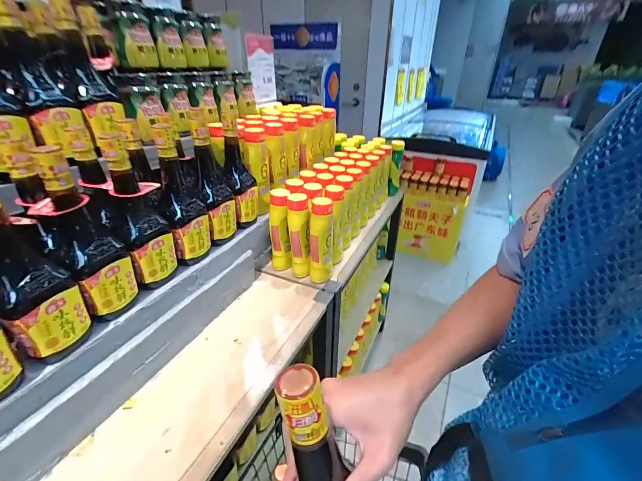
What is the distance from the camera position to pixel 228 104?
0.91 metres

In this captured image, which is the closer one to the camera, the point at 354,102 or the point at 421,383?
the point at 421,383

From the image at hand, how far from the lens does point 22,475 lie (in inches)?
16.53

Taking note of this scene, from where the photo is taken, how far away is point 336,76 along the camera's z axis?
2538mm

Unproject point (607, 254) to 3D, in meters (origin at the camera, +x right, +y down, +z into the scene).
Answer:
(0.205, 0.010, 0.225)

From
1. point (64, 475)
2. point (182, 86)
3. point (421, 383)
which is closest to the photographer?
point (421, 383)

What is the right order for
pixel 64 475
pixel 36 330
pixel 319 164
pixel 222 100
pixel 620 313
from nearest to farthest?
pixel 620 313
pixel 36 330
pixel 64 475
pixel 222 100
pixel 319 164

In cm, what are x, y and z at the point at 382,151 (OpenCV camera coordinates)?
(23.7, -34.3, 121.3)

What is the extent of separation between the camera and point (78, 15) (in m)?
0.63

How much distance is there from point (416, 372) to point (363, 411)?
0.07 metres

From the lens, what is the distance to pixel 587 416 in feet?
0.67

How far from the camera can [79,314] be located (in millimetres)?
453

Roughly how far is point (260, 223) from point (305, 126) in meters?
0.35

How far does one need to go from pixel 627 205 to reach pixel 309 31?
2.79 m

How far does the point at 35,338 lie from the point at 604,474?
0.57 metres

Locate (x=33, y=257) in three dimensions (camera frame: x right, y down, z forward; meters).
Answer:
(-0.370, 0.022, 0.406)

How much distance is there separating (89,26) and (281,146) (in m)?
0.47

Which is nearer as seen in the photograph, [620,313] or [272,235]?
[620,313]

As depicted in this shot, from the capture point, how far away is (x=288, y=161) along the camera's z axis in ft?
3.09

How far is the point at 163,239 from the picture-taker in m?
0.56

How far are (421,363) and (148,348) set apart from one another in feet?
1.57

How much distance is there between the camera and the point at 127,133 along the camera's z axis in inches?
22.51
